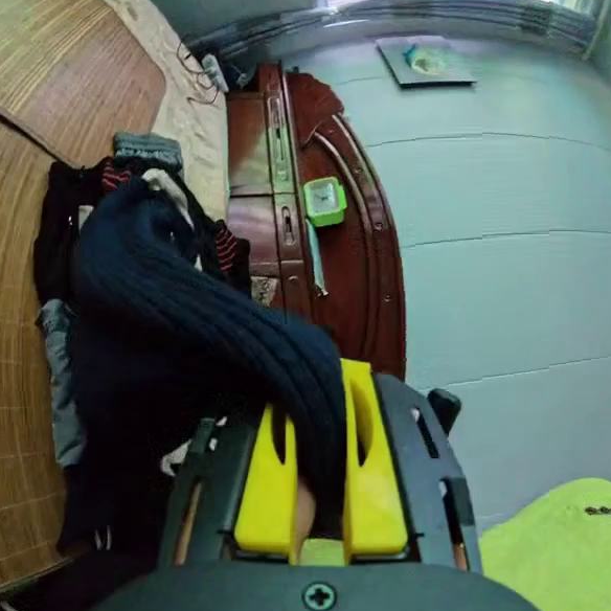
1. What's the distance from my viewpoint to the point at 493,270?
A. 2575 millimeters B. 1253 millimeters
B.
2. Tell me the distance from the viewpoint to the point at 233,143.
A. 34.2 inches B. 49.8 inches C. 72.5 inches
B.
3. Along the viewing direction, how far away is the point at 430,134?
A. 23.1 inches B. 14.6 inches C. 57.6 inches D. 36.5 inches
C.
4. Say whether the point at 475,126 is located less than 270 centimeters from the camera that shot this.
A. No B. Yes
B.
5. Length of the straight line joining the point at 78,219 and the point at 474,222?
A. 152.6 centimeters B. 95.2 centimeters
A.
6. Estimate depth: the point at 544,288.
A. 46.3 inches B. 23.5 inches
A.
